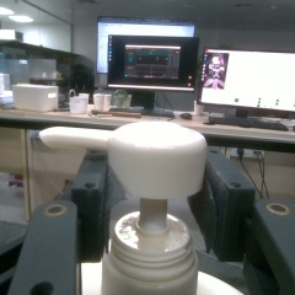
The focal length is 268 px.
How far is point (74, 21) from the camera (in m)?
4.568
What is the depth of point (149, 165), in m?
0.078
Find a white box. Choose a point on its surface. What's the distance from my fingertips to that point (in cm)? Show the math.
Where the fingertips would meet: at (148, 163), depth ≈ 11.2 cm
White box: at (34, 96), depth ≈ 156.9 cm
Forward = object depth − fingertip depth = 156.9 − 11.2 = 145.7 cm
Right of the fingertips ≈ -55.3 cm
Down from the fingertips ≈ -30.6 cm
Total distance = √(forward² + right² + down²) = √(145.7² + (-55.3)² + (-30.6)²) = 158.8 cm
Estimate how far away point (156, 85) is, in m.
1.813
